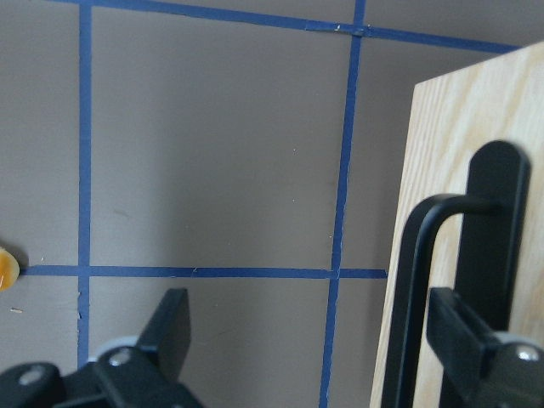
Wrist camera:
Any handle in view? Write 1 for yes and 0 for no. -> 1
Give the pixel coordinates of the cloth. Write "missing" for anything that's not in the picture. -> missing
